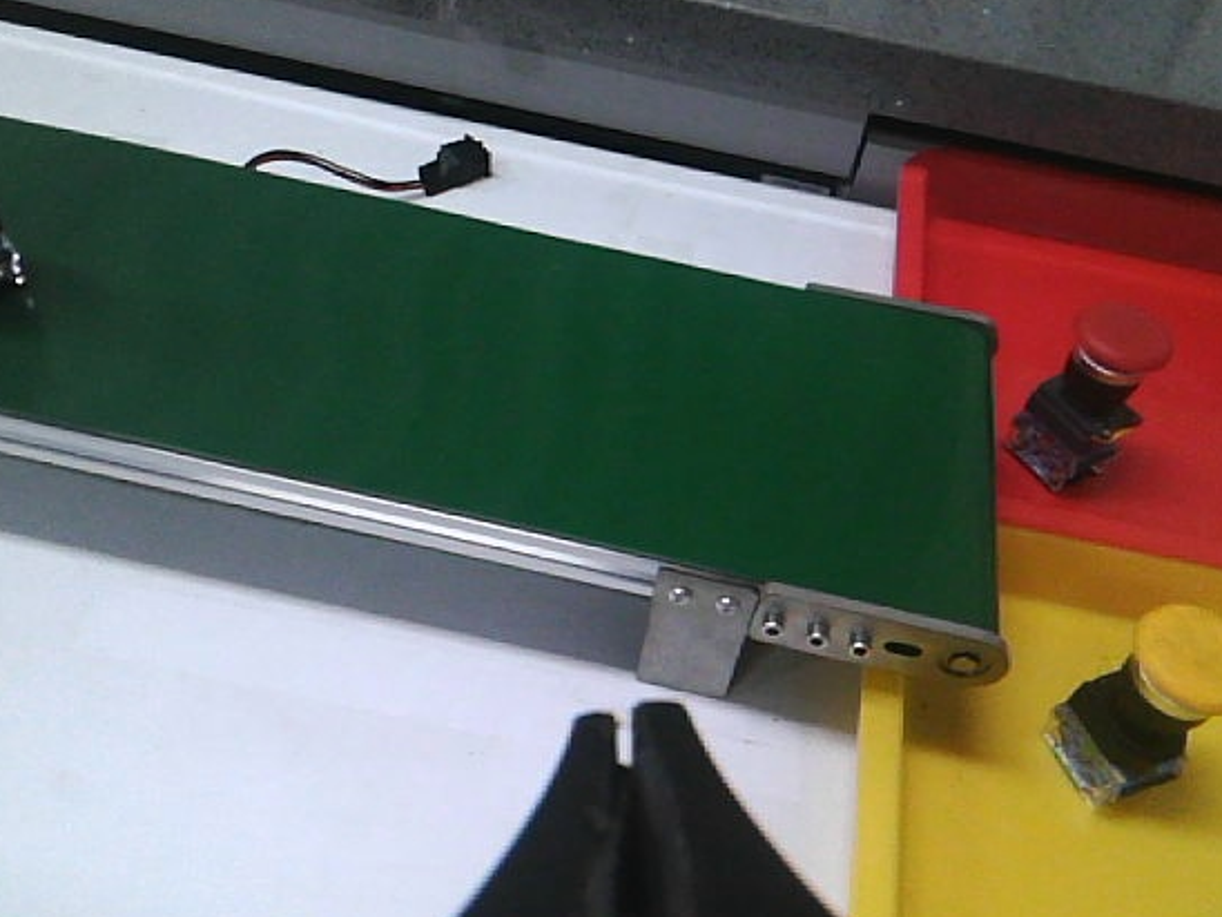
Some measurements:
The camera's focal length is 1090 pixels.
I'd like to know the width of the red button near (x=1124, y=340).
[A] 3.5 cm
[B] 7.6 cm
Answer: A
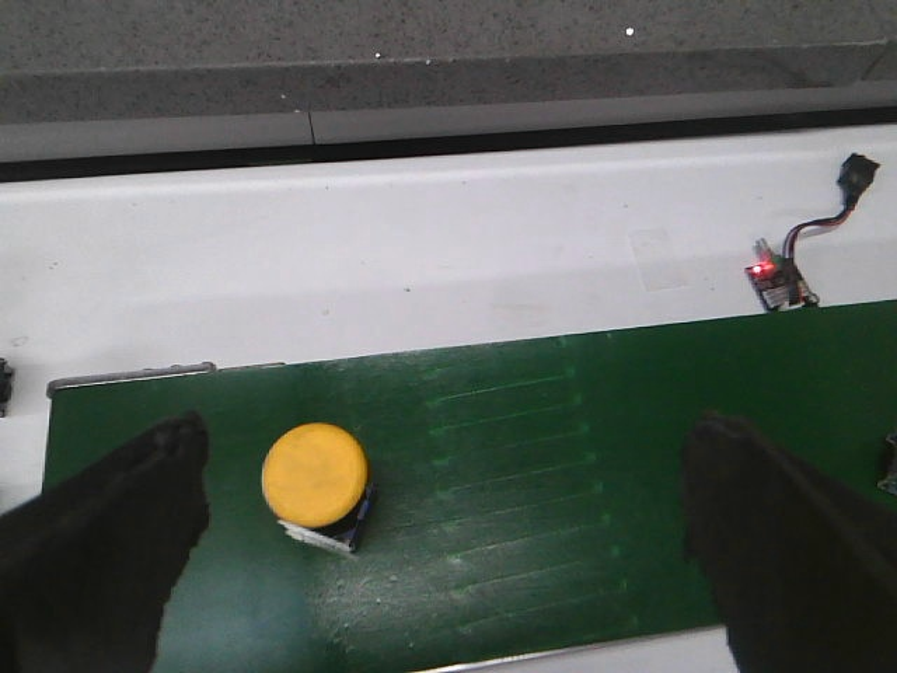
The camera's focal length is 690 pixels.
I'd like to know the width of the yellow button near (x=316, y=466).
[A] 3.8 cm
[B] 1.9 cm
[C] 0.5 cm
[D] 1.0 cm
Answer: A
